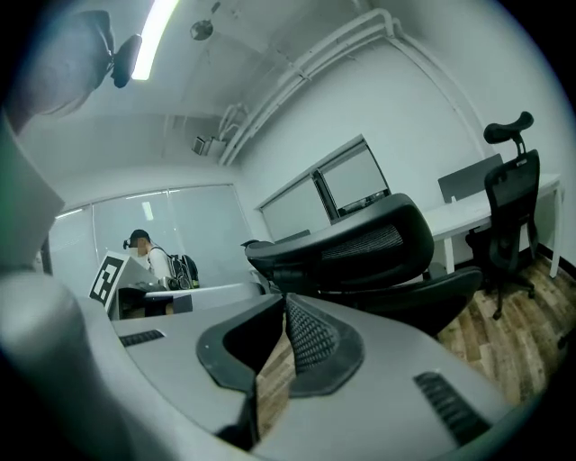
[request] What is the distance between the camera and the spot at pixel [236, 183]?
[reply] About 100 in.
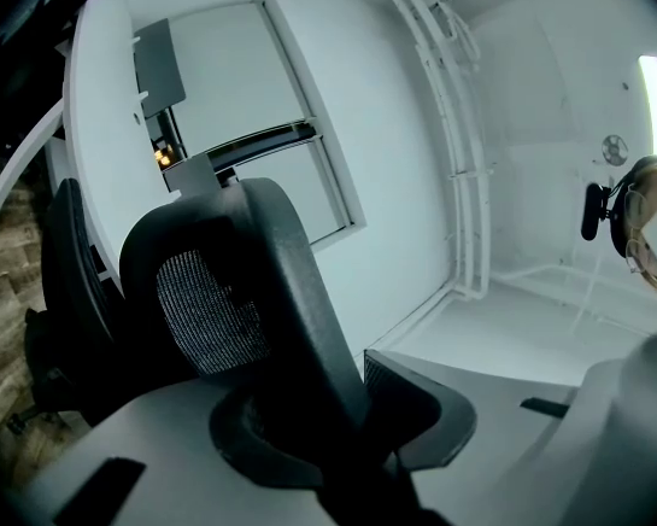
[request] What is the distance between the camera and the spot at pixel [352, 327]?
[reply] About 57 in.
